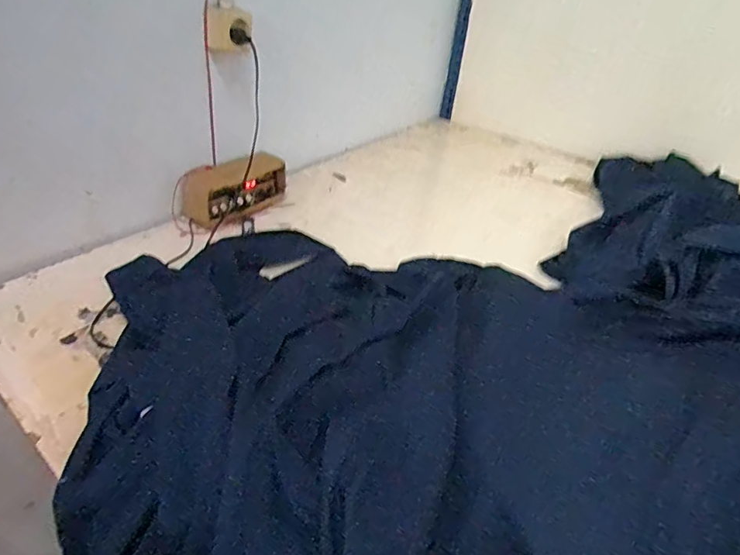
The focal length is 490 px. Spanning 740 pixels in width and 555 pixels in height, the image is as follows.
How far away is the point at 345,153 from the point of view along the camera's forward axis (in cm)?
111.8

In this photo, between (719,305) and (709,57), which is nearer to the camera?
(719,305)

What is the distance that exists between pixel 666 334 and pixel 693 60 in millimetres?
776

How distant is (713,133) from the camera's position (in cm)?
110.9

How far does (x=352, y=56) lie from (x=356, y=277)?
54.8cm

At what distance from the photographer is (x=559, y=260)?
2.593 feet

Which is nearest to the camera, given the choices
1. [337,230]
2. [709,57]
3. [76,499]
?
[76,499]

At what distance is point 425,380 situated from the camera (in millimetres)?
510

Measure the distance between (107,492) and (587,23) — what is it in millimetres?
1245

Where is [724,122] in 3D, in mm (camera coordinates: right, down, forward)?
(717, -318, 1093)

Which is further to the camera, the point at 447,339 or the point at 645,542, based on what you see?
the point at 447,339

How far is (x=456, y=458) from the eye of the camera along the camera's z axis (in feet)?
1.502

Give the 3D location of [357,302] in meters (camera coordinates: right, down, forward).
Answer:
(-0.018, 0.032, 0.629)

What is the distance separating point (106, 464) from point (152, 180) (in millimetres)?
500

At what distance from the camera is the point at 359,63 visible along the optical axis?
1.046 metres

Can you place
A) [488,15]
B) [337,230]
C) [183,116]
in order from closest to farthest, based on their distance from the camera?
[183,116] < [337,230] < [488,15]

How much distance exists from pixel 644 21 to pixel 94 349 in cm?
120.2

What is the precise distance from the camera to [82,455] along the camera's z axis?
1.379ft

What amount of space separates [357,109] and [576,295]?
0.661 meters

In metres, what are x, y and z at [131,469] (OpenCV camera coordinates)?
(-0.205, 0.165, 0.401)

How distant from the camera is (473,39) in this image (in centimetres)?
120.8

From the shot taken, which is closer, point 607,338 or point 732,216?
point 607,338

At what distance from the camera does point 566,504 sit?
1.418 ft
